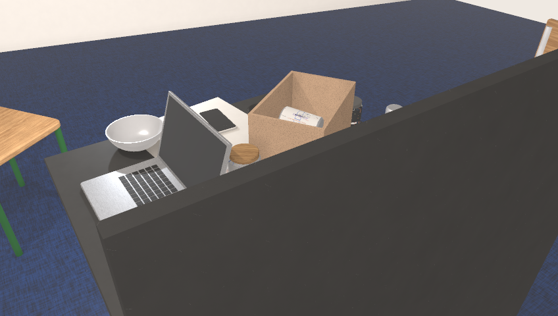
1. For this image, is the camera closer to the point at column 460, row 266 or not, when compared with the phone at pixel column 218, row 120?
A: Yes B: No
A
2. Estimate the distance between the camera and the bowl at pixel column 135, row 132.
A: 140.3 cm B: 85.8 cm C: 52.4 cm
A
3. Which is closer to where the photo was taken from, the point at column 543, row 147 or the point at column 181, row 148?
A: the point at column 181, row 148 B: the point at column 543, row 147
B
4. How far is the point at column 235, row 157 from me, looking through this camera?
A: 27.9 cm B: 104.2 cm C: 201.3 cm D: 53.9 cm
B
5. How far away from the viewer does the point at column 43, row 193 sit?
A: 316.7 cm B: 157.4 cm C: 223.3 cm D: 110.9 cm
C
